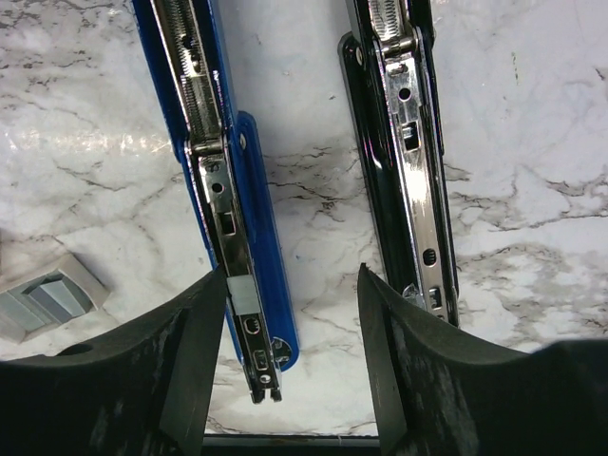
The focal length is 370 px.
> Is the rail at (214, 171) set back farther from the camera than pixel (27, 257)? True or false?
false
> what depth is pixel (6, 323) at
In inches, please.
7.6 inches
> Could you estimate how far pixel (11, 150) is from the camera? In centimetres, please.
15.7 centimetres
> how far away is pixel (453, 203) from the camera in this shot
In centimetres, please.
18.1 centimetres
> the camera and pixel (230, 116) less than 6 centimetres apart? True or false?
false
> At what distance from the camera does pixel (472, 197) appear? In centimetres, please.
18.0 centimetres
